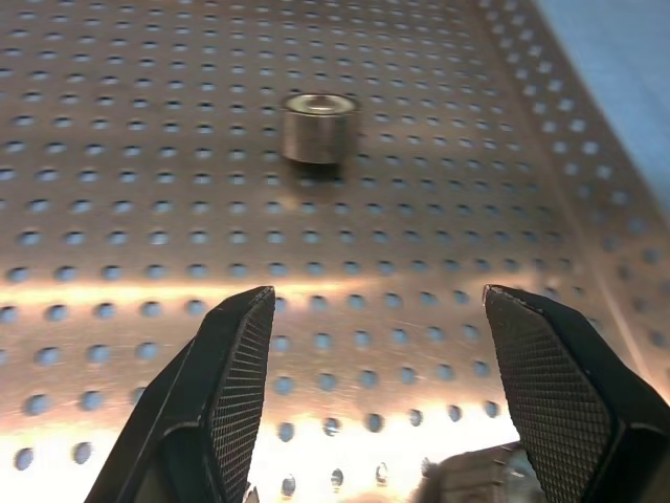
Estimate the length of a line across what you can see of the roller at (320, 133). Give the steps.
Real size ~ 4.1 cm
Edge pixels: (319, 163), (322, 94)
Size in pixels = sqrt((322 - 319)**2 + (163 - 94)**2) = 69 px
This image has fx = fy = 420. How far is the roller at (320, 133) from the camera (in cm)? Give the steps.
Distance = focal length * real size / size in pixels = 420 * 4.1 / 69 = 25.0 cm
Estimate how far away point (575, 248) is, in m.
0.242
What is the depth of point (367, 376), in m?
0.185
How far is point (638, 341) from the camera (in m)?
0.215
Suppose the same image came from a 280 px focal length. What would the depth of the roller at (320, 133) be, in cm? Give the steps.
Distance = focal length * real size / size in pixels = 280 * 4.1 / 69 = 16.6 cm
